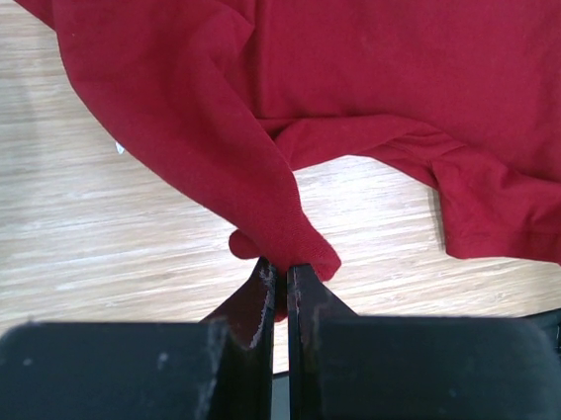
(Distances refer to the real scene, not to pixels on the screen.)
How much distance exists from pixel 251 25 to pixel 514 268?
0.336 meters

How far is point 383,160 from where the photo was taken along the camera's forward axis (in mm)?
319

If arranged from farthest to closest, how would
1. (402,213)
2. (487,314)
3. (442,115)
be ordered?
(487,314)
(402,213)
(442,115)

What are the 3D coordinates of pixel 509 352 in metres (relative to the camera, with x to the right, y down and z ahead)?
(0.019, 0.012, 0.032)

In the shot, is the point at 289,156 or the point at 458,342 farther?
the point at 289,156

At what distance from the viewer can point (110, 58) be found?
0.823 ft

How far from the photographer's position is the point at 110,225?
295 mm

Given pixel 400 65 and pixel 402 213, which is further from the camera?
pixel 402 213

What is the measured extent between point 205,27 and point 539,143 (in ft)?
0.976

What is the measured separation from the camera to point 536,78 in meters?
0.322

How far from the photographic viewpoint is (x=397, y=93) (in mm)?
302

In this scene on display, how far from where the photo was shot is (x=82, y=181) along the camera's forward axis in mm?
284

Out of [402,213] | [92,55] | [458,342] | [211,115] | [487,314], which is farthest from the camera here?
[487,314]

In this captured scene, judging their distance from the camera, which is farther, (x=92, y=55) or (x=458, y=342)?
(x=92, y=55)

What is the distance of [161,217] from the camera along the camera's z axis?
0.987ft

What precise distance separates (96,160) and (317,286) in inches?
9.20

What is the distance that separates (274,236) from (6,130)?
0.751ft

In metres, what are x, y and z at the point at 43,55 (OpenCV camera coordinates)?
(-0.157, -0.102, 0.259)

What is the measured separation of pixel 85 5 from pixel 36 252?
175 millimetres

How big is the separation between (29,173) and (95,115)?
75mm

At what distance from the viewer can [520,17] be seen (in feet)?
1.014

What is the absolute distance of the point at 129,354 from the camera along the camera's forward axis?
3.2cm

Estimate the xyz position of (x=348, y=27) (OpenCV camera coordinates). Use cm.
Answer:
(5.1, -13.6, 28.5)
